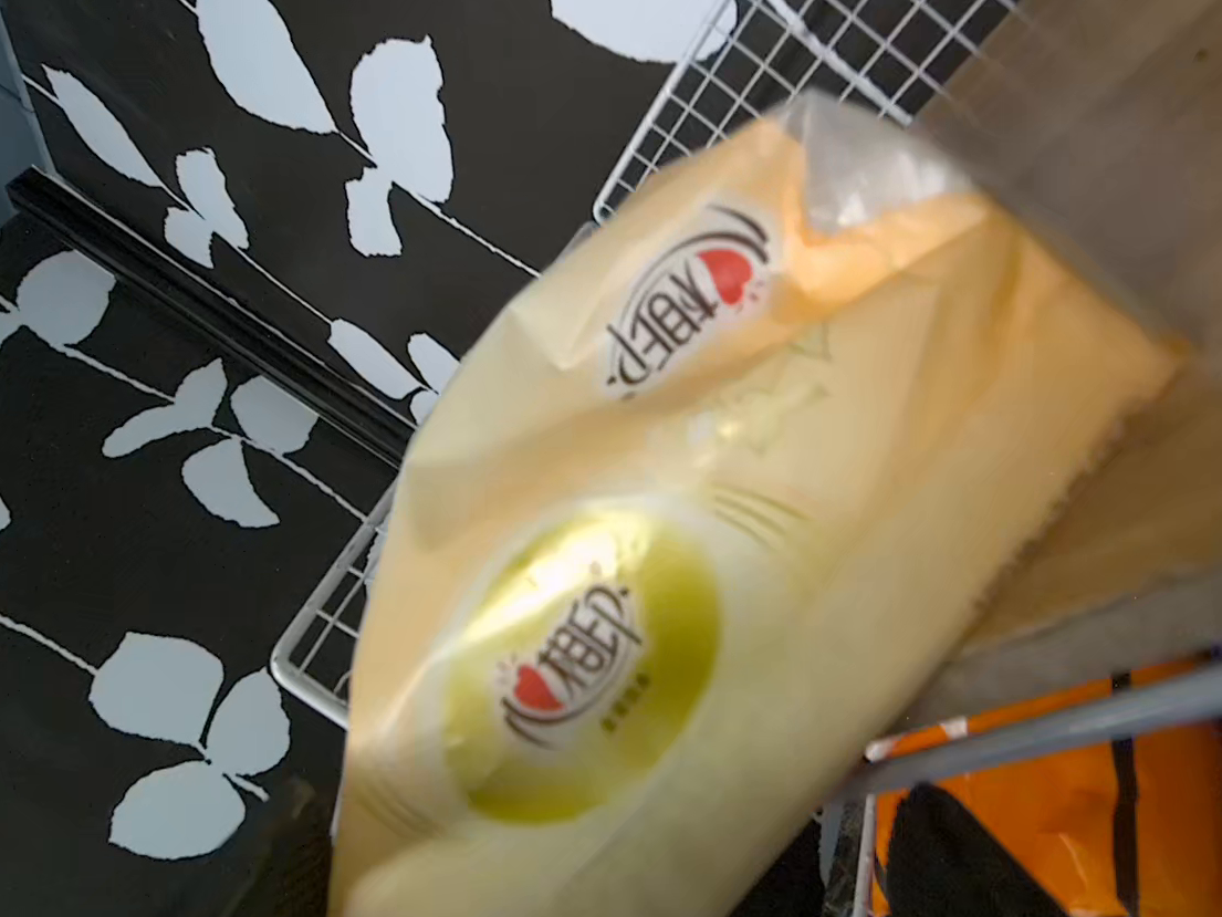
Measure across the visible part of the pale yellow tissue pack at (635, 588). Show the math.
Physical span ≈ 6.6 cm
Opposite edges: (429, 420), (850, 763)
Apparent span = √((850 − 429)² + (763 − 420)²) = 543 px
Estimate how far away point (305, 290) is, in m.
0.619
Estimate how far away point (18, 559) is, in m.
0.578
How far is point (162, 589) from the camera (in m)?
0.604
